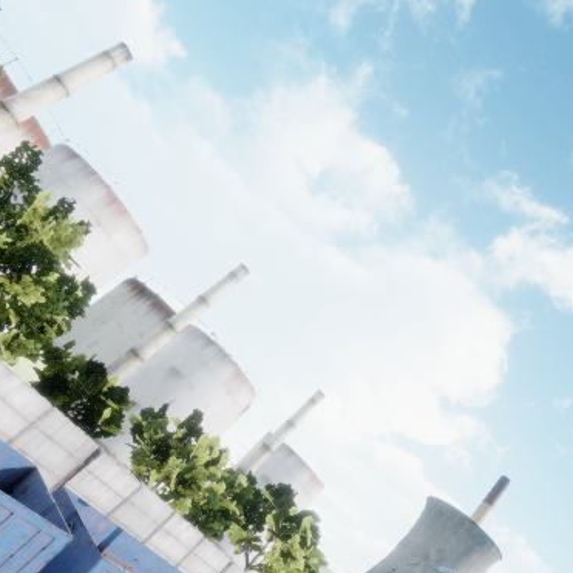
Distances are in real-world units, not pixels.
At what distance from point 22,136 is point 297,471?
64.7 metres

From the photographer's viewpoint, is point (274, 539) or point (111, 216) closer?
point (274, 539)

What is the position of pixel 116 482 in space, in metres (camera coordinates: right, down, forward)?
(-7.50, 8.89, 22.54)

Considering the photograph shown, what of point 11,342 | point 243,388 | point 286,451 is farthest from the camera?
point 286,451

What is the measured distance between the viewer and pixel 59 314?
23.9 metres

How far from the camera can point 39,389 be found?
942 inches

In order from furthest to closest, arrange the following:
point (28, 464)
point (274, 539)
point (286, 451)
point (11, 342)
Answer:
point (286, 451) > point (274, 539) > point (11, 342) > point (28, 464)

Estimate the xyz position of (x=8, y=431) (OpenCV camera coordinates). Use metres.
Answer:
(-10.38, 5.62, 19.76)

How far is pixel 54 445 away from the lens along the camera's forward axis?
20.9m

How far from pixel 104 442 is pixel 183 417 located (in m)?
8.67

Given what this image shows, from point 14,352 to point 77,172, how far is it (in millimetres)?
27916

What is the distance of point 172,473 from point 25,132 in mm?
70222

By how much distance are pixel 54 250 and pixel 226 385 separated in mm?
41758

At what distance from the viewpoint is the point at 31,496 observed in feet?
54.6

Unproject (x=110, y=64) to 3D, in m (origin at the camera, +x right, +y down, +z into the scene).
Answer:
(-14.73, -18.81, 47.01)

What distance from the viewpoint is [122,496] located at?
75.1 feet

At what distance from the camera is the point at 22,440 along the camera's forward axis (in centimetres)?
2012

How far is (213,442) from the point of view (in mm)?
28591

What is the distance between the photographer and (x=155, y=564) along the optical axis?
70.9 ft

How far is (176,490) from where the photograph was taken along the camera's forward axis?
2745 cm

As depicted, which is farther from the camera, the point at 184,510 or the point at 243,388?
the point at 243,388

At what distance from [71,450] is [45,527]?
7.70 meters
